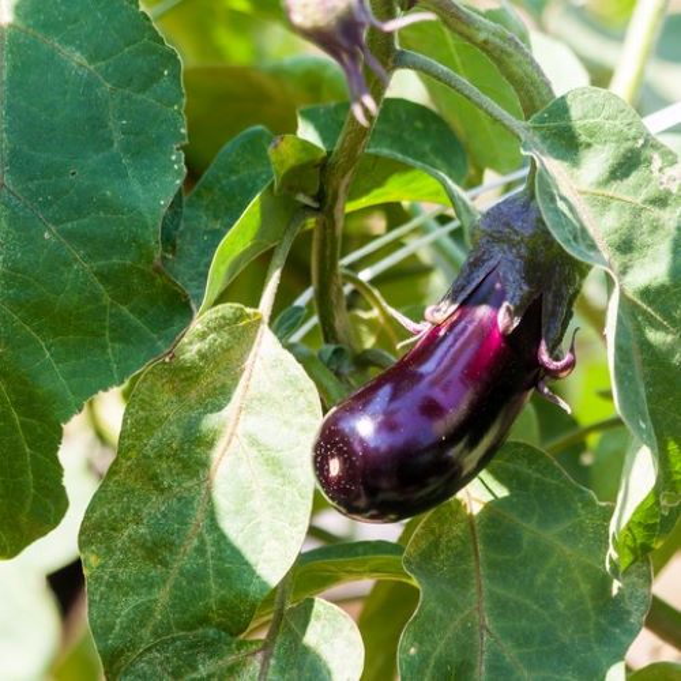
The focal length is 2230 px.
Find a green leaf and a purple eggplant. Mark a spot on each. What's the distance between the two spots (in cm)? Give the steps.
Green leaf: pixel (200, 488), depth ≈ 88.6 cm
Purple eggplant: pixel (452, 379), depth ≈ 85.5 cm
Gap across the image ≈ 10.8 cm
Depth gap = 88.6 - 85.5 = 3.1 cm
Distance = √(gap across the image² + depth gap²) = √(10.8² + 3.1²) = 11.2 cm
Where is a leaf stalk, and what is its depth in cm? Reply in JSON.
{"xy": [461, 89], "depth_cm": 87.3}
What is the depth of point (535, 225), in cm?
87.2
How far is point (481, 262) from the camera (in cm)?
87.7
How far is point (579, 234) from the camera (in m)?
0.84
